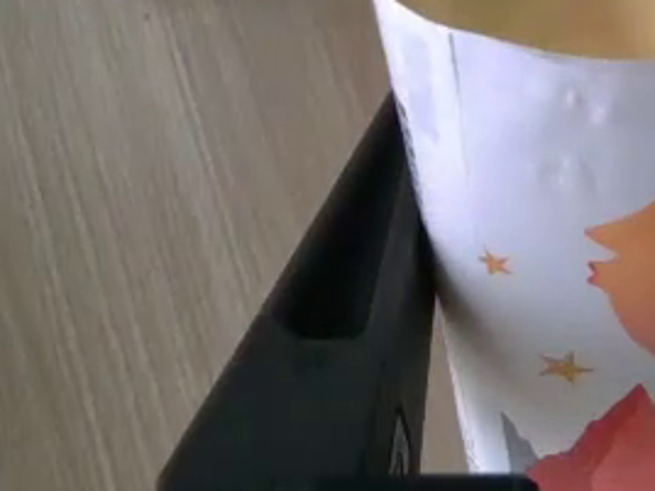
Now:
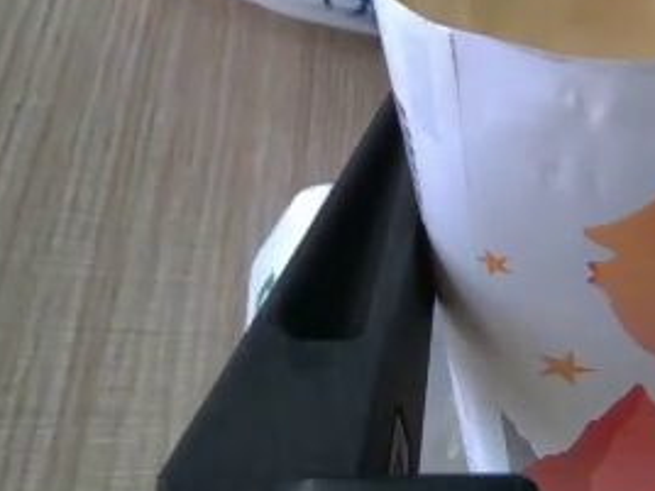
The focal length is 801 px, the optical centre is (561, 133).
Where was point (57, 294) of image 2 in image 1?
out of view
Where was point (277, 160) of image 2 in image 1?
out of view
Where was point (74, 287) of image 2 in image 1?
out of view
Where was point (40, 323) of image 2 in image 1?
out of view
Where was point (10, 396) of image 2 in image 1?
out of view
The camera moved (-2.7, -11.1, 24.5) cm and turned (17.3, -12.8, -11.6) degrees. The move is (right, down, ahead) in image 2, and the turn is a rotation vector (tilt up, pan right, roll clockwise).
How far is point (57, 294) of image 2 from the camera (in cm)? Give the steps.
Same point in image 1: out of view, so can't triangulate
Depth: about 21.3 cm
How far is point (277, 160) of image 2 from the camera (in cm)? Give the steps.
Same point in image 1: out of view, so can't triangulate
Depth: about 26.8 cm
